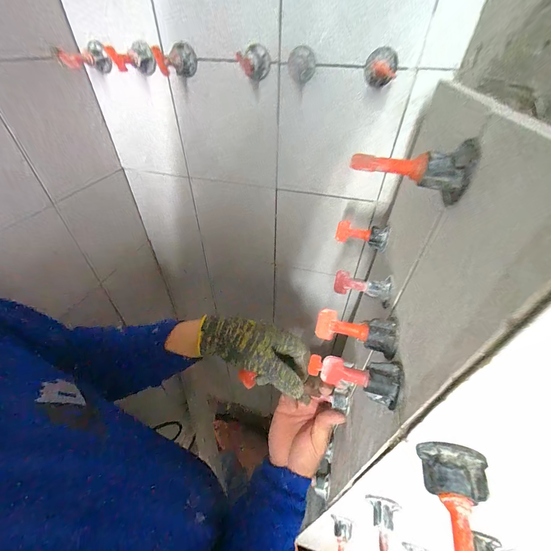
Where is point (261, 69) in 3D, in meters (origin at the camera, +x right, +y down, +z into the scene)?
(-0.016, -0.237, 0.296)

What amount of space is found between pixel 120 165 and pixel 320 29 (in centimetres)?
36.4

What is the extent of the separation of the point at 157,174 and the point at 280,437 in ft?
1.503

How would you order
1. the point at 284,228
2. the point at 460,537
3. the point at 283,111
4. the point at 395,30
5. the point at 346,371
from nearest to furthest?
the point at 460,537 < the point at 346,371 < the point at 395,30 < the point at 283,111 < the point at 284,228

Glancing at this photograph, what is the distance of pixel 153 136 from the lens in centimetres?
43.3

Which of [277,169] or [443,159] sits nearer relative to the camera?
[443,159]

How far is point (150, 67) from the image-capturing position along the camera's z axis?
1.082 ft

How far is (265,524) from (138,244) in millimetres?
474

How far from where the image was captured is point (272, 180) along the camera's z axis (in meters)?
0.395

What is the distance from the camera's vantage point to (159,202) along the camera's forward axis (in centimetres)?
46.0

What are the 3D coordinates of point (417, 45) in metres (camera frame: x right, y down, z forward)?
(0.145, -0.234, 0.261)

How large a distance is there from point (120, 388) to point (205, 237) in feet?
0.909

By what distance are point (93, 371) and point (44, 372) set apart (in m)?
0.047

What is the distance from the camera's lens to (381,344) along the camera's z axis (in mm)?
194

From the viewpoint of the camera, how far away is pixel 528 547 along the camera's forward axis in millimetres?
499

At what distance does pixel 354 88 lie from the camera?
0.968 feet

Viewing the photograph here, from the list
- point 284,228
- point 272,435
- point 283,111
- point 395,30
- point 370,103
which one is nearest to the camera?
point 395,30

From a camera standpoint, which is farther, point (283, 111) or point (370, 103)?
point (283, 111)

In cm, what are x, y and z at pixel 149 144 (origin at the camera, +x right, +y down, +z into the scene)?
(-21.8, -22.7, 44.5)

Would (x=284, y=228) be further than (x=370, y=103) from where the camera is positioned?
Yes

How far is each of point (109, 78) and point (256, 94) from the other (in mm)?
214

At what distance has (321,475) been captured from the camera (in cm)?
37.5

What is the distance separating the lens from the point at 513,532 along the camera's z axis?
1.706 feet
